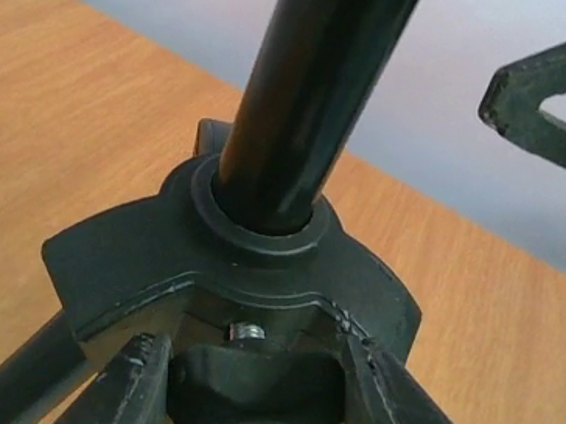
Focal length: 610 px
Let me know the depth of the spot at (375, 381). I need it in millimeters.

The depth is 82 mm.

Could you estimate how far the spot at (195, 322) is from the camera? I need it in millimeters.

Approximately 104 mm.

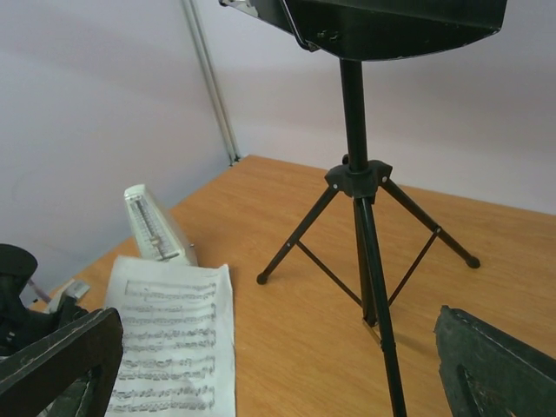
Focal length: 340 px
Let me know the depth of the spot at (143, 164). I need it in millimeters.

The depth is 887 mm.

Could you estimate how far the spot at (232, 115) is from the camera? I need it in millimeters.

Approximately 1019 mm.

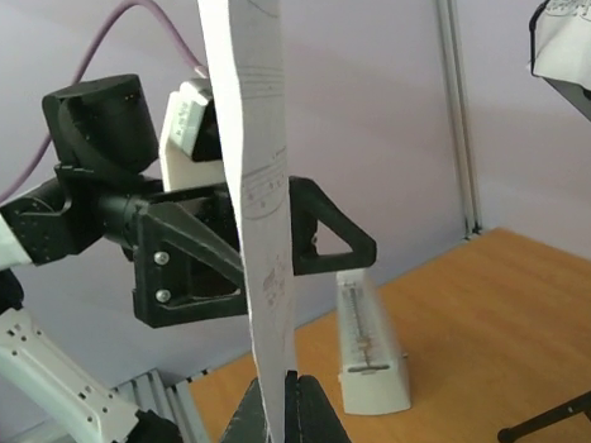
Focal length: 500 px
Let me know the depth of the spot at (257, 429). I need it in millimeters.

The depth is 70 mm.

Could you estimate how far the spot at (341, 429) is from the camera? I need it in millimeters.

Approximately 69 mm.

